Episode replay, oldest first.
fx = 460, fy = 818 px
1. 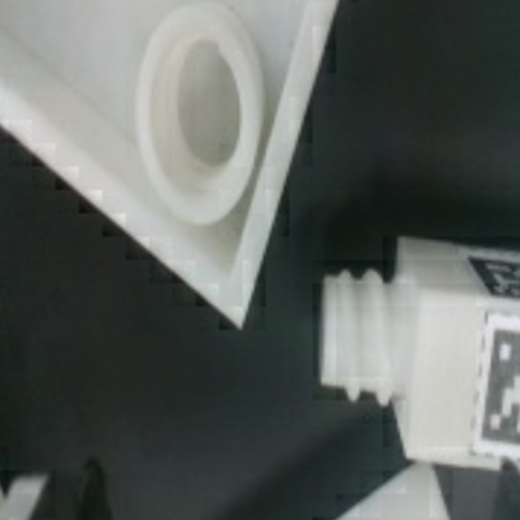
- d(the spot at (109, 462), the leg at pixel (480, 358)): 129 mm
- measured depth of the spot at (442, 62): 145 mm
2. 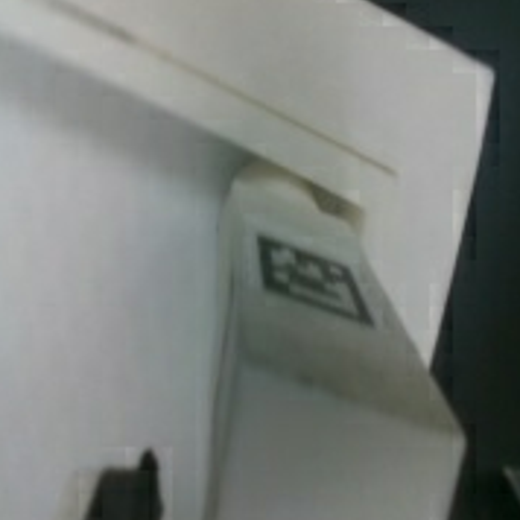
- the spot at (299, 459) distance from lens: 67 mm
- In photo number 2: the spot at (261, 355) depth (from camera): 67 mm
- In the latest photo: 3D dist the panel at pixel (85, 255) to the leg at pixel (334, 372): 97 mm
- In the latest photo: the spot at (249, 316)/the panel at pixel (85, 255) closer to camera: the spot at (249, 316)
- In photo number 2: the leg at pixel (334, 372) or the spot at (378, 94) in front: the leg at pixel (334, 372)
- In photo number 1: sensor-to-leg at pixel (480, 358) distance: 130 mm
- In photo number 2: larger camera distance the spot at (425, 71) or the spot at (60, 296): the spot at (60, 296)
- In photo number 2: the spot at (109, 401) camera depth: 149 mm
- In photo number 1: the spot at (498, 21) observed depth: 142 mm
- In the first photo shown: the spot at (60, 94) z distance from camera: 150 mm
